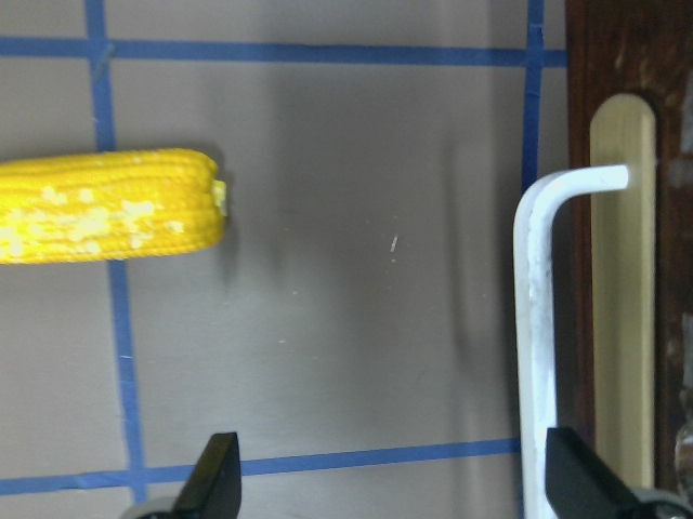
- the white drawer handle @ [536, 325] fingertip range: 60 millimeters
